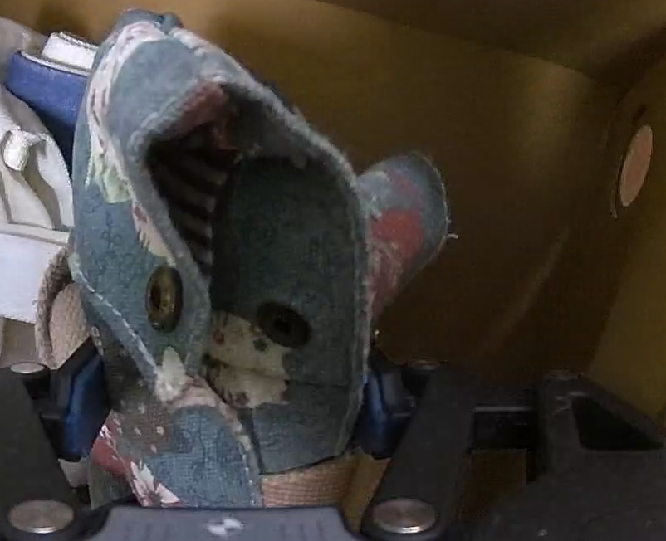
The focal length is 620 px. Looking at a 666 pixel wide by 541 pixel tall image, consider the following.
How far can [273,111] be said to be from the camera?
0.09 m

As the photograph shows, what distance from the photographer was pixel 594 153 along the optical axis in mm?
182

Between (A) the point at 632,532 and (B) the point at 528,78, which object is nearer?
(A) the point at 632,532

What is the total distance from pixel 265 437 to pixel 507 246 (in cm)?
11.7

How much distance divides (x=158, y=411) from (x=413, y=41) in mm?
144

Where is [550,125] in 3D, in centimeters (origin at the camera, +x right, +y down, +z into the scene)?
(7.0, -4.4, 18.4)

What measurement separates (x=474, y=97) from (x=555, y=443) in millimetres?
136

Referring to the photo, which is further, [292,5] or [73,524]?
[292,5]

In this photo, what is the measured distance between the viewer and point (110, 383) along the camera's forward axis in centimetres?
10.7

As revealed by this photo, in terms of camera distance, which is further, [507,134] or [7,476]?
[507,134]

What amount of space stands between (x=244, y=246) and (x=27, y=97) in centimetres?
12.5

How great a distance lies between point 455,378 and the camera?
97mm

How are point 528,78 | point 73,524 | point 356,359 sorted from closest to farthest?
point 73,524, point 356,359, point 528,78

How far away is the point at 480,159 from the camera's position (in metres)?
0.19

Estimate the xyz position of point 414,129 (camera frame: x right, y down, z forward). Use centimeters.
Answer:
(2.7, -4.5, 19.6)

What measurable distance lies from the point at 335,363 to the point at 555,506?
4.8cm

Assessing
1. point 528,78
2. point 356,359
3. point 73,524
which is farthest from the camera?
point 528,78

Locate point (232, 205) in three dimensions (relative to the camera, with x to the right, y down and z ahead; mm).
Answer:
(-16, -10, 98)

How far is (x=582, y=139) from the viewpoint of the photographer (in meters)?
0.18

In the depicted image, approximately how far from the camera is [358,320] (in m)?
0.10

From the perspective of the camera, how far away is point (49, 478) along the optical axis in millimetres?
64

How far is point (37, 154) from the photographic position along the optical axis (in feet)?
0.56

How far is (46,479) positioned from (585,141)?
0.577 ft
